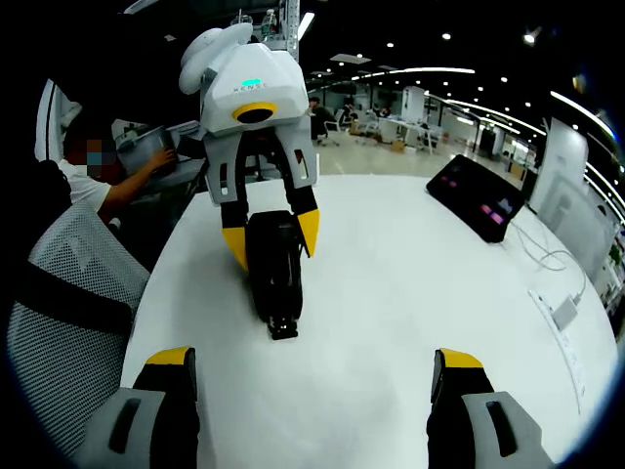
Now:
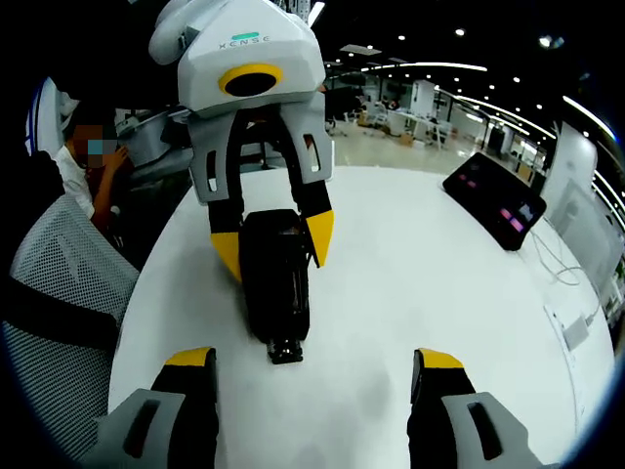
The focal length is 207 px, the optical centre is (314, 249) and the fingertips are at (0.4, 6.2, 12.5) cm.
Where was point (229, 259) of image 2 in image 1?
[237, 249]
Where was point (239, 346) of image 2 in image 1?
[244, 328]
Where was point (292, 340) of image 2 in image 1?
[288, 318]
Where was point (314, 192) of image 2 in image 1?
[303, 195]
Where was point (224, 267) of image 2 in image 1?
[232, 258]
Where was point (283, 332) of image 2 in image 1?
[281, 311]
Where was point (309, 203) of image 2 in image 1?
[299, 204]
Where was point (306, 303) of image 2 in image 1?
[299, 282]
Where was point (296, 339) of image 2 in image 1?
[291, 317]
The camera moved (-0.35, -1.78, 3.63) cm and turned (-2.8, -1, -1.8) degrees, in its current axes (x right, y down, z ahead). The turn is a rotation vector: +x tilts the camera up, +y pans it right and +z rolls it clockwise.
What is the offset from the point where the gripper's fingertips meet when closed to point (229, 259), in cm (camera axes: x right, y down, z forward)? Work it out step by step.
Match in image 1: (237, 249)
Lens distortion: small
Without the rotation = (237, 249) rotated by (2.8, 1, 1.8) degrees = (241, 237)
Disparity in y = 237 − 259 = -22 px
Pixels from centre = 237 − 249 = -12 px
Depth = (focal length × move down − pixels from centre × move ahead) ÷ disparity = (207 × (-1.78) − (-12) × 3.63) ÷ (-22) = (-368.46 − (-43.56)) ÷ (-22) = -324.9 ÷ (-22) = 14.8 cm
Right of the camera ≈ -6.4 cm
Down from the camera ≈ 0.8 cm
From the fingertips = (right, down, depth) − fingertips = (-6.4, 0.8, 14.8) − (0.4, 6.2, 12.5) = (-6.8, -5.4, 2.3) cm
Between the fingers? no
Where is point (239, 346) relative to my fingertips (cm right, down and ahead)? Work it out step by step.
Match in image 1: (244, 328)
Lens distortion: too large to triangulate
Depth by eye ≈ 15.4 cm
Right of the camera ≈ -6.3 cm
Down from the camera ≈ 8.2 cm
From the fingertips = (right, down, depth) − fingertips = (-6.3, 8.2, 15.4) − (0.4, 6.2, 12.5) = (-6.7, 2.0, 2.9) cm
Between the fingers? no
